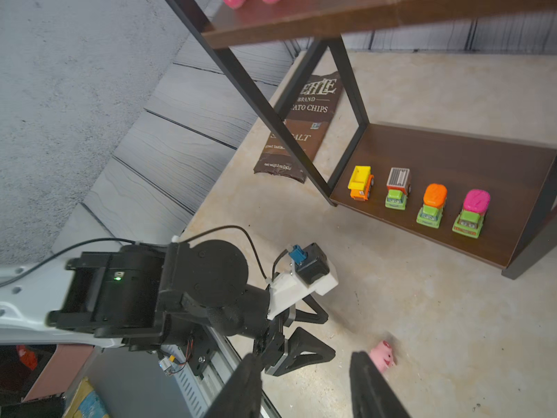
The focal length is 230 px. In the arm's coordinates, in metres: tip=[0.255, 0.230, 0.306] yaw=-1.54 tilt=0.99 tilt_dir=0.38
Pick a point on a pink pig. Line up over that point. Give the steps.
Pink pig: pixel (382, 351)
Spot straight below the gripper: (409, 344)
Gap right in the image ≈ -0.034 m
Gap up in the image ≈ -0.010 m
Image right, in the arm's axes = (cos(yaw), sin(yaw)) = (cos(-1.54), sin(-1.54)) = (0.031, -1.000)
Image up, in the arm's axes = (-sin(yaw), cos(yaw)) = (1.000, 0.031)
Move = gap right × image right + gap up × image up = -0.034 × (0.031, -1.000) + (-0.010) × (1.000, 0.031) = (-0.011, 0.034) m
Goal = tip + move = (0.255, 0.230) + (-0.011, 0.034) = (0.244, 0.264) m
Length of the move = √((-0.011)² + 0.034²) = 0.036 m
Lined up before the move (within 0.02 m)? 0.036 ≥ 0.02, so no
